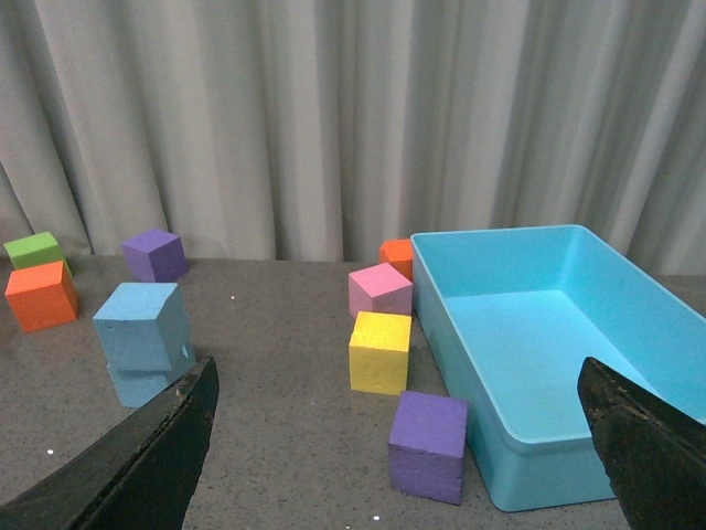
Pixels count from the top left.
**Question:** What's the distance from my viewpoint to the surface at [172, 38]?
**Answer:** 22.1 inches.

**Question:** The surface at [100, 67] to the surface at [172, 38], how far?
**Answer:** 4.0 inches.

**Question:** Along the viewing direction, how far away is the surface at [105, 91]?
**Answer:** 22.8 inches.

